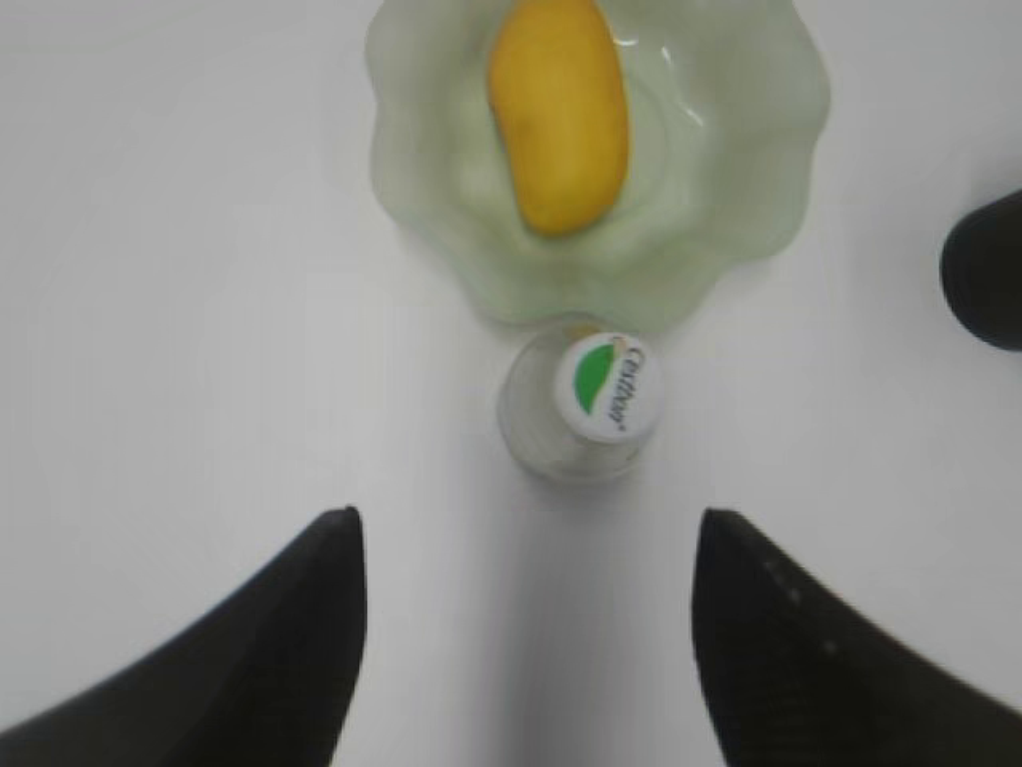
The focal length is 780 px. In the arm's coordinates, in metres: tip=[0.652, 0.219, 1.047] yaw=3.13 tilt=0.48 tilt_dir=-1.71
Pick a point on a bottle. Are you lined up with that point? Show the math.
Bottle: at (583, 390)
Spot straight below the gripper: (480, 478)
Gap right in the image: about 0.025 m
Gap up in the image: about 0.033 m
Image right, in the arm's axes = (cos(yaw), sin(yaw)) = (cos(3.13), sin(3.13)) = (-1.000, 0.012)
Image up, in the arm's axes = (-sin(yaw), cos(yaw)) = (-0.012, -1.000)
Move = gap right * image right + gap up * image up = 0.025 * (-1.000, 0.012) + 0.033 * (-0.012, -1.000) = (-0.025, -0.033) m
Target = tip + move = (0.652, 0.219) + (-0.025, -0.033) = (0.627, 0.186) m
Length of the move = sqrt((-0.025)^2 + (-0.033)^2) = 0.041 m
Lined up (within 0.02 m)? 0.041 >= 0.02, so no
